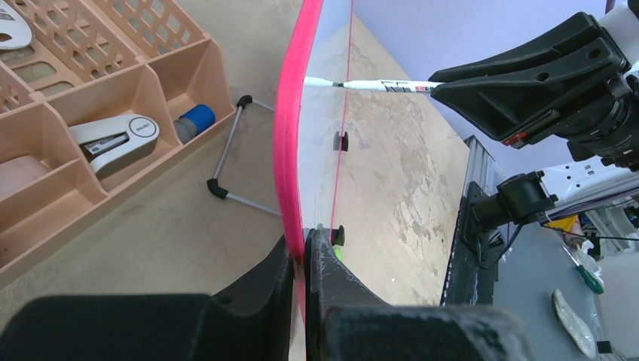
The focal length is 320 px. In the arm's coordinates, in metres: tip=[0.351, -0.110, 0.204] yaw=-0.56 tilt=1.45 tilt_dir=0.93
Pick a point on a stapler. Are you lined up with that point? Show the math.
Stapler: at (116, 139)
Going straight down, the gripper lands at: (189, 314)
Error right in the picture ≈ -0.099 m
Error up in the picture ≈ 0.111 m
Picture right, in the arm's axes = (cos(yaw), sin(yaw)) = (cos(-0.56), sin(-0.56)) = (0.847, -0.531)
Picture up, in the arm's axes = (-sin(yaw), cos(yaw)) = (0.531, 0.847)
Move = error right × picture right + error up × picture up = -0.099 × (0.847, -0.531) + 0.111 × (0.531, 0.847) = (-0.025, 0.147) m
Target = tip + move = (0.351, -0.110) + (-0.025, 0.147) = (0.326, 0.037) m
Distance to move = √((-0.025)² + 0.147²) = 0.149 m
Lined up (within 0.02 m)? 0.149 ≥ 0.02, so no
